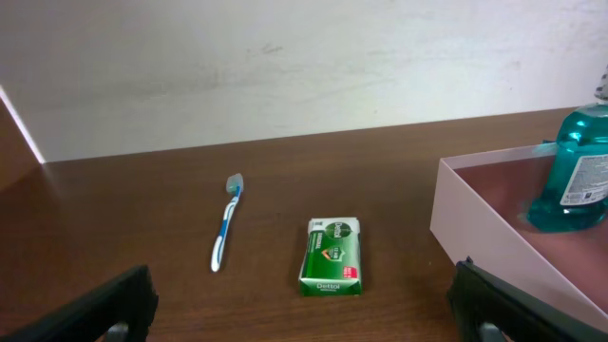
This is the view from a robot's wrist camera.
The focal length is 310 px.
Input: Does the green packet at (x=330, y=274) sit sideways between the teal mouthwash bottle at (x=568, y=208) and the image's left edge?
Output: Yes
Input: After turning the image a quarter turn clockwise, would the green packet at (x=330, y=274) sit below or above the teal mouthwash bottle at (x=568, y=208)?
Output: Above
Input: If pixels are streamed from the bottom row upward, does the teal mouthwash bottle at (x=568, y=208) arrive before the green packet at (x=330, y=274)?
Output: No
